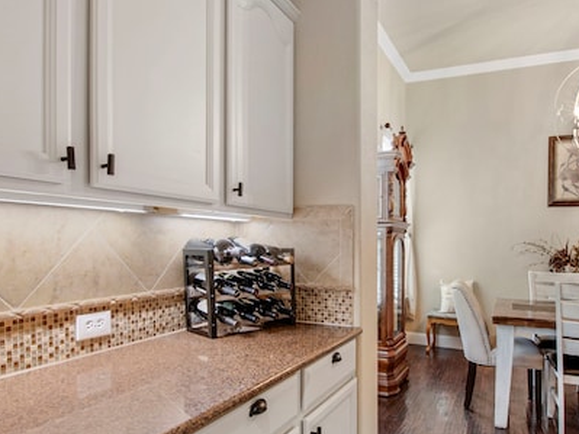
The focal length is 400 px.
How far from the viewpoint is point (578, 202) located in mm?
4074

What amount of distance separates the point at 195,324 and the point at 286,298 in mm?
436

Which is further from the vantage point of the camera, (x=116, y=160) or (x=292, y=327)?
(x=292, y=327)

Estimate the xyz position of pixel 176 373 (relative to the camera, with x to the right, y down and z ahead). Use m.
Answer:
(-0.32, 0.45, 1.16)

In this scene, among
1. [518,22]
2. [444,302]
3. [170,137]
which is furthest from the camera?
[444,302]

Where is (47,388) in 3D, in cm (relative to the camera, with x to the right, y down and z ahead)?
(-62, 44, 106)

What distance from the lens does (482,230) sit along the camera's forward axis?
4.48 metres

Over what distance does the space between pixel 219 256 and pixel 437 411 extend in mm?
2300

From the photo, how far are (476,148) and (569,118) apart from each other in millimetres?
963

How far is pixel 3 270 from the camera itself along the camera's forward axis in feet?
3.86

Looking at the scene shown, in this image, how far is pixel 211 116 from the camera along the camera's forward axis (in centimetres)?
148

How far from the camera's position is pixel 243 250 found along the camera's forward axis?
67.1 inches

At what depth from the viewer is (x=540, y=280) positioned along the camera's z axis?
12.8 feet

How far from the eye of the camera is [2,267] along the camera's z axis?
3.85 ft

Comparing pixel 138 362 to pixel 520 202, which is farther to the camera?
pixel 520 202

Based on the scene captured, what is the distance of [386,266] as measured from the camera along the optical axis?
11.0ft

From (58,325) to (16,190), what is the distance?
0.53 metres

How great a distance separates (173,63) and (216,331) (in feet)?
3.20

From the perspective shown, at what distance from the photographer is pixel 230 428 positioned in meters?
0.98

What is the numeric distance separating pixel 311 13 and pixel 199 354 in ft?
5.34

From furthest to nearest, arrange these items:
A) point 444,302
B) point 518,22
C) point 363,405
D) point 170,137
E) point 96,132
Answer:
point 444,302 > point 518,22 > point 363,405 > point 170,137 > point 96,132

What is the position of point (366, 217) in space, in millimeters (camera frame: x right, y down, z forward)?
(372, 4, 1895)

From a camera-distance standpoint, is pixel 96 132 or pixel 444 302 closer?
pixel 96 132
